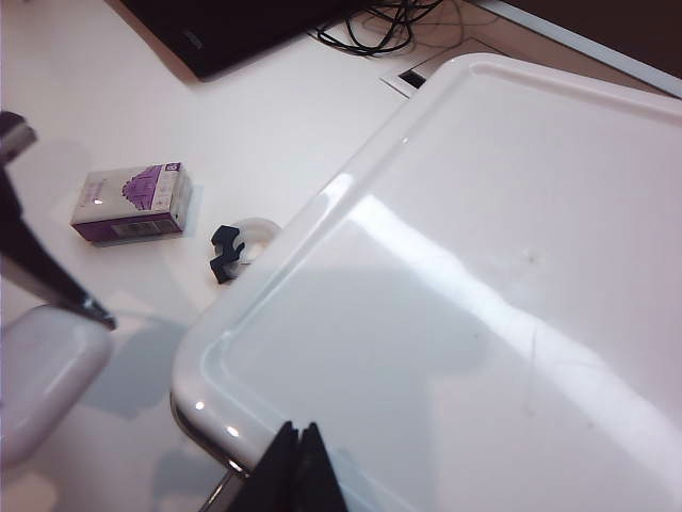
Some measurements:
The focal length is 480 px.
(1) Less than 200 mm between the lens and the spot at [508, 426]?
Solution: yes
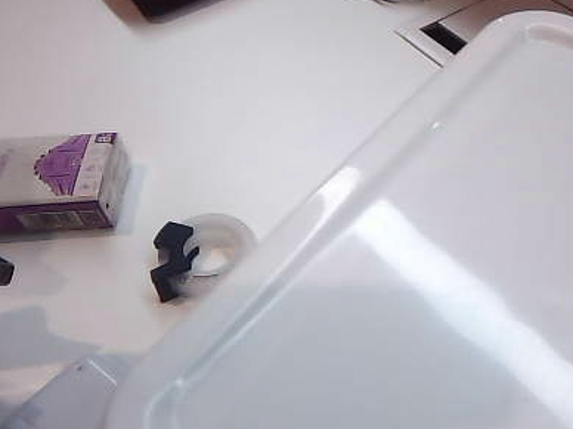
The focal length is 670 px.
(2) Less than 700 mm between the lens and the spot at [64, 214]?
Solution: yes
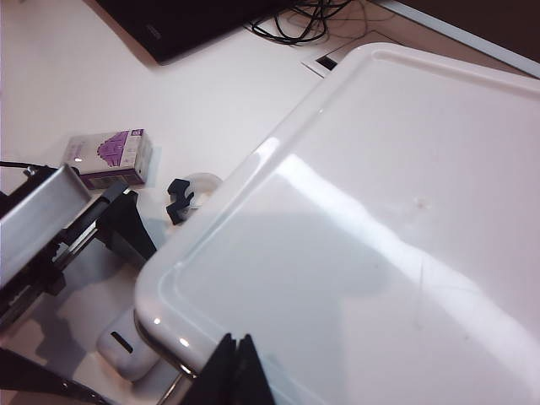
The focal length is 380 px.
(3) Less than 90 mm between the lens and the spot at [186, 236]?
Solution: no
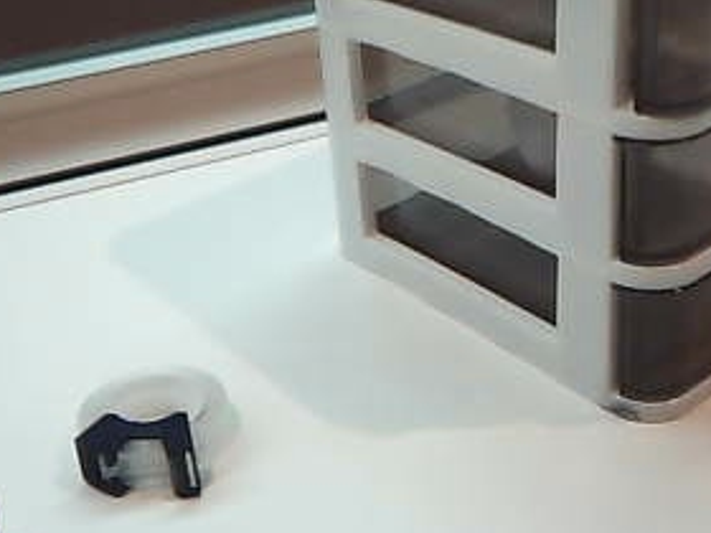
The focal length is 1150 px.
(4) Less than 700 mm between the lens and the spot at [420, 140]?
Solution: yes
